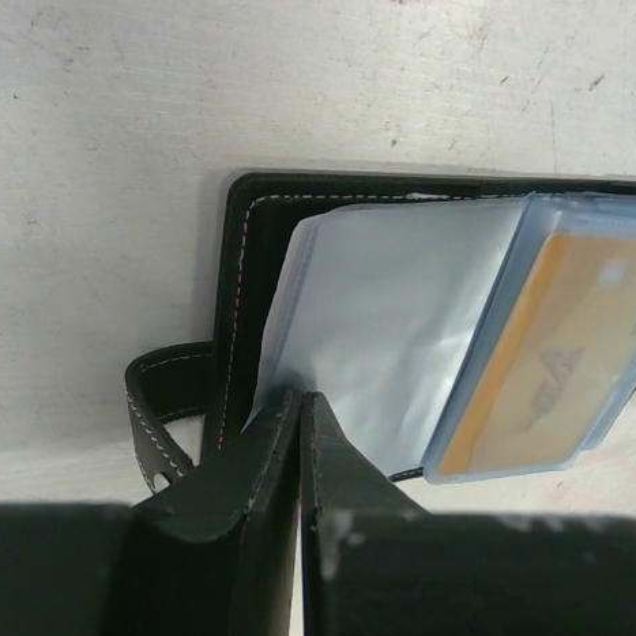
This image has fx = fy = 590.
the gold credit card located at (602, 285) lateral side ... Right.
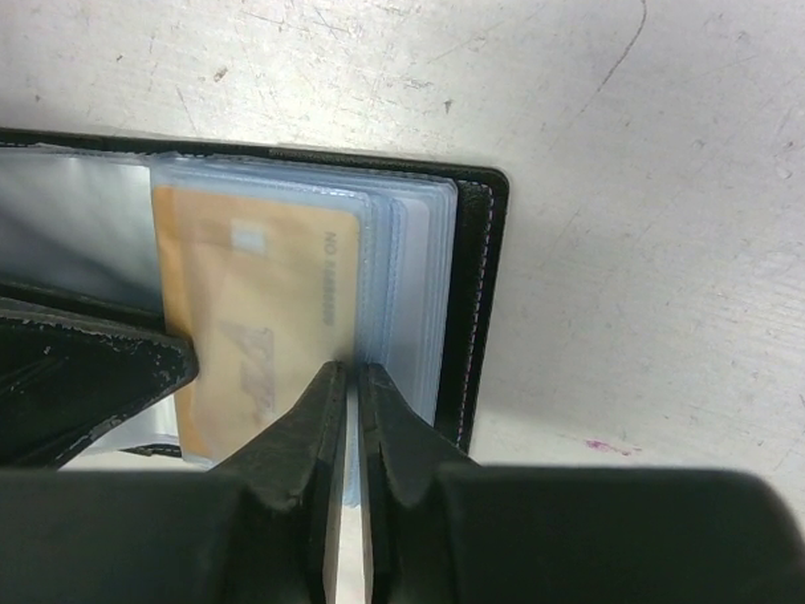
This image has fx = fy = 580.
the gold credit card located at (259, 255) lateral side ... Left.
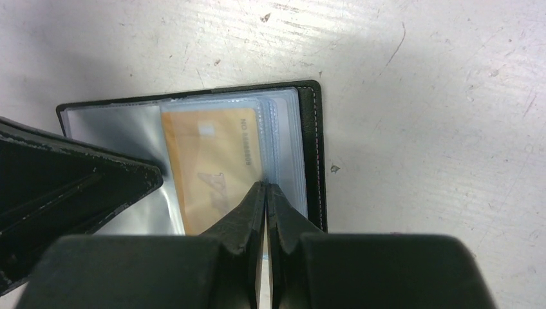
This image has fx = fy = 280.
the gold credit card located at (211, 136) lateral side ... Left.
